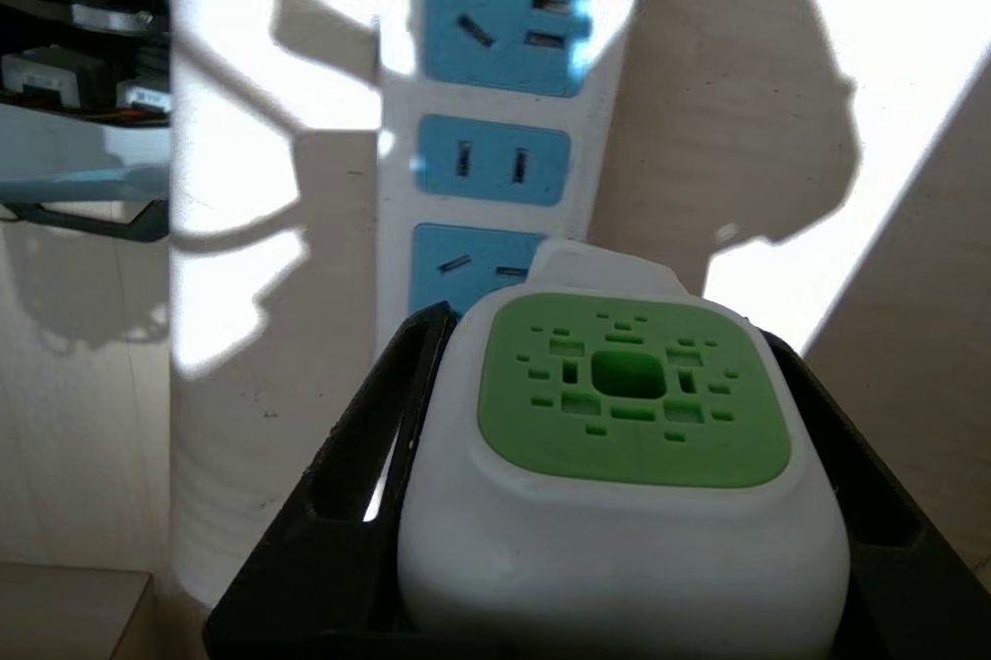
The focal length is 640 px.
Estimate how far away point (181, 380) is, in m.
0.211
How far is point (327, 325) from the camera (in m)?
0.198
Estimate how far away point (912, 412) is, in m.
0.240
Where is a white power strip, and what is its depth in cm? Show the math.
Pixel: (419, 95)
Edge pixels: (379, 174), (598, 177)
Apparent size = sqrt((598 - 379)**2 + (177 - 174)**2) = 219 px
True size ~ 5.2 cm
Depth = focal length * true size / apparent size = 640 * 5.2 / 219 = 15.2 cm
